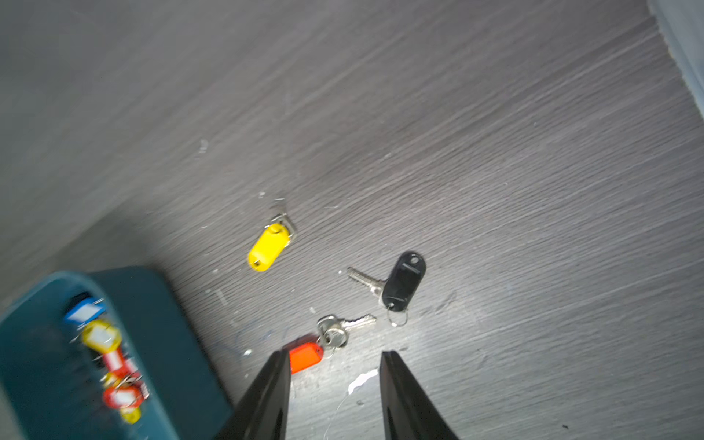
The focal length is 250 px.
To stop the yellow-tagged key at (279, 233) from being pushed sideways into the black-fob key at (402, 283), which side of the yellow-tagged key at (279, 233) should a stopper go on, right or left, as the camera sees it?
Right
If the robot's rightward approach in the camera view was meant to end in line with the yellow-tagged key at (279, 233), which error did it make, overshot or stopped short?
Overshot
